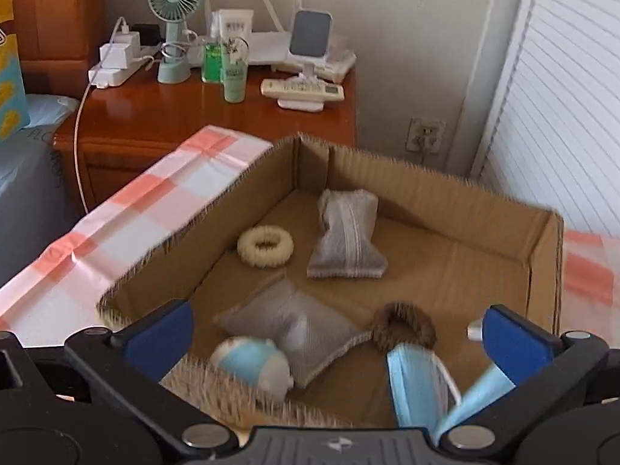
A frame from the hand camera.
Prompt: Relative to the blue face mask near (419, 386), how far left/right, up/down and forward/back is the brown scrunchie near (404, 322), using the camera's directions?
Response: left by 0.1cm; up by 2.2cm; forward by 6.4cm

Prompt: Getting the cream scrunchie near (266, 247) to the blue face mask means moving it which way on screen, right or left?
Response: right

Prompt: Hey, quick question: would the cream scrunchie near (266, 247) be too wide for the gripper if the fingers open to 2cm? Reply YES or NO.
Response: YES

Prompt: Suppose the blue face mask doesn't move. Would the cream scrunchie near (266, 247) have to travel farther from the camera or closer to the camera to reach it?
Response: closer

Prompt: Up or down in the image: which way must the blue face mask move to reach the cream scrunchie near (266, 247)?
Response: up

